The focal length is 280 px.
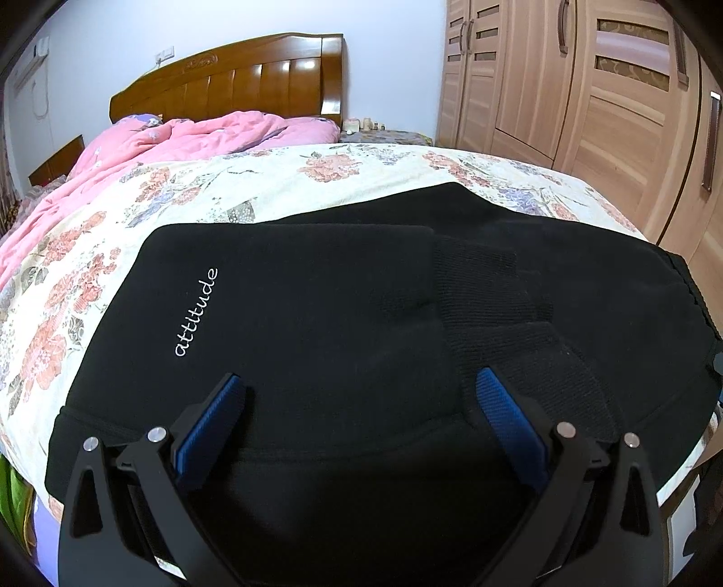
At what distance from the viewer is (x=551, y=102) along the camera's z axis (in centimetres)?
50.8

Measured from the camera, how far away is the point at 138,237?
257 mm

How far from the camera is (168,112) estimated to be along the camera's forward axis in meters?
1.191

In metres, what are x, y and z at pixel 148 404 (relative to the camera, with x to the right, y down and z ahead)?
(-0.119, 0.060, 0.116)

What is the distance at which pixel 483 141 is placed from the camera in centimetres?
97.4

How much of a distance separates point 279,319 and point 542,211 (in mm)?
352

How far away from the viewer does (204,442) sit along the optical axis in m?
0.071

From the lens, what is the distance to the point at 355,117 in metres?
1.526

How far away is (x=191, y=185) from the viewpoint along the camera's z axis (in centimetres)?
35.3

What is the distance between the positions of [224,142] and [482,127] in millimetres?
1053

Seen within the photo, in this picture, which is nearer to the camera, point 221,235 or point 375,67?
point 221,235

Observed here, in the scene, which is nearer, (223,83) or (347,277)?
(347,277)

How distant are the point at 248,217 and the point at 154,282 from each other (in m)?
0.128

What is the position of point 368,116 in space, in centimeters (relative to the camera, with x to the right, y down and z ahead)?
(5.2, -117.0, 152.2)

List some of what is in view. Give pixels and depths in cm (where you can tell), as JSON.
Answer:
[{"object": "crumpled pink quilt", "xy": [158, 140], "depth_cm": 93.5}, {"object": "flowered bed sheet", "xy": [225, 190], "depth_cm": 32.1}, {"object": "ribbed cuff", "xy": [497, 316]}, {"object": "wooden headboard", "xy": [235, 76], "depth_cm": 114.9}, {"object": "light wooden wardrobe", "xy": [587, 90]}]

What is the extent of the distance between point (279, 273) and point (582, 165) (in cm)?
74.7

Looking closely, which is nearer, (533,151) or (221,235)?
(221,235)

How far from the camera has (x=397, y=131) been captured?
1531 mm
